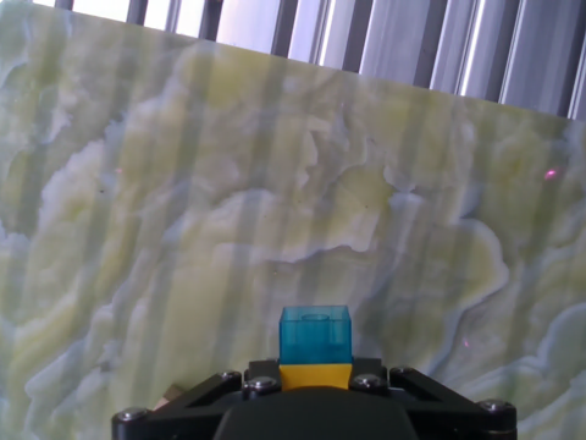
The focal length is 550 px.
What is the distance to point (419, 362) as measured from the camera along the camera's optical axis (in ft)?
1.003

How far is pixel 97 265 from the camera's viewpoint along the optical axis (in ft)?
1.028

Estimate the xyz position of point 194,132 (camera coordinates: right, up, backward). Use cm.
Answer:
(-5.4, 4.8, -30.6)

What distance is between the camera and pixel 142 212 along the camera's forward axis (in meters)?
0.310

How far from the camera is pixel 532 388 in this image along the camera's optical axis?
302 mm

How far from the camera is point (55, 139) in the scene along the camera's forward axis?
311 mm

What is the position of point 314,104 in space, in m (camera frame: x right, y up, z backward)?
(0.012, 0.063, -0.302)

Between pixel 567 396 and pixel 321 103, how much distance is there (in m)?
0.212

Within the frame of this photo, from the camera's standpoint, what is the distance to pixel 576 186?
0.295m

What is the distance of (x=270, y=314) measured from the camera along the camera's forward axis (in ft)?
1.015

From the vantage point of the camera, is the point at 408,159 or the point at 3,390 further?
the point at 3,390

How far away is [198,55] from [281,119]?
0.185 ft

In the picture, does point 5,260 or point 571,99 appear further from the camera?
point 5,260

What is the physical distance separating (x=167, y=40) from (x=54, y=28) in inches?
2.43

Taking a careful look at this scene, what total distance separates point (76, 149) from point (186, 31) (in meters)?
0.088

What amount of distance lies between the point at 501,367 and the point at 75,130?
0.882 ft

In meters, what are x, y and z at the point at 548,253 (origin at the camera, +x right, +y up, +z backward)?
(0.141, -0.019, -0.298)

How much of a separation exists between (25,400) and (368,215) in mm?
218

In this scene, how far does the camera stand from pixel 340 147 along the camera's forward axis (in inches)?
11.90

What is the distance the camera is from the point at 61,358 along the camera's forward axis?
31.7 centimetres
